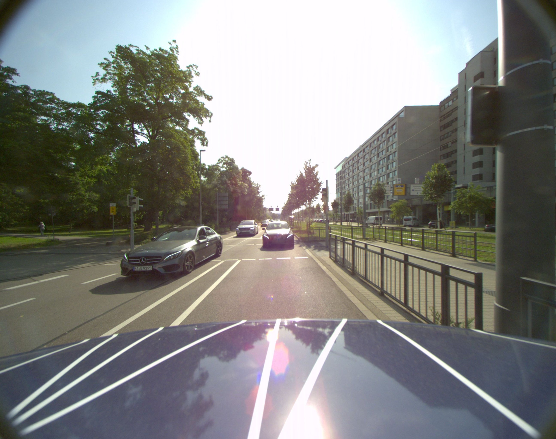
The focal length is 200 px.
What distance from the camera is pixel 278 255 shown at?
922cm

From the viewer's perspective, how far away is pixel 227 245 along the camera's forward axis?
44.6ft

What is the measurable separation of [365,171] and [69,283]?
3399 inches

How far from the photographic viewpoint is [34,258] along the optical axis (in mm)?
9719

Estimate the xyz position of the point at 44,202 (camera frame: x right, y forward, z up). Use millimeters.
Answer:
(-31801, 26446, 2660)

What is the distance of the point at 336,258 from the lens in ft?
21.0

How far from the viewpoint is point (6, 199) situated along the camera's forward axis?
54.0ft

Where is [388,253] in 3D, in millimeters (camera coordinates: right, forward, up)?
(4753, 8516, -1385)

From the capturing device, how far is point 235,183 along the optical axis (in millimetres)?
33257

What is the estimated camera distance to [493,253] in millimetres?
8360

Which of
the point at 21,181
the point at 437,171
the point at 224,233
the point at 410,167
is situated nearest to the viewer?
the point at 21,181

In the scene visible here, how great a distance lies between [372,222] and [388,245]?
38.6m

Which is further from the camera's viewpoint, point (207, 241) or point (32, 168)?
point (32, 168)

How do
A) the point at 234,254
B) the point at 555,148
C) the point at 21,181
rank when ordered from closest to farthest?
the point at 555,148 → the point at 234,254 → the point at 21,181

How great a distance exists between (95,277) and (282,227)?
9.00 metres

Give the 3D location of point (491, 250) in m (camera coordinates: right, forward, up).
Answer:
(10.18, 9.33, -1.37)

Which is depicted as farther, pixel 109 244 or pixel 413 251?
pixel 109 244

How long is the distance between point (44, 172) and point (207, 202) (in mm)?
12913

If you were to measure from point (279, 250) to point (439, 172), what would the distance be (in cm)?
1889

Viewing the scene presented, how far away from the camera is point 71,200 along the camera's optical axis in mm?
27230

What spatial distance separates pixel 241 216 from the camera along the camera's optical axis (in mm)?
46987

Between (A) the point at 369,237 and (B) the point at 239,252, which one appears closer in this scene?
(B) the point at 239,252

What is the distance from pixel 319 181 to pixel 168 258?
1596 cm
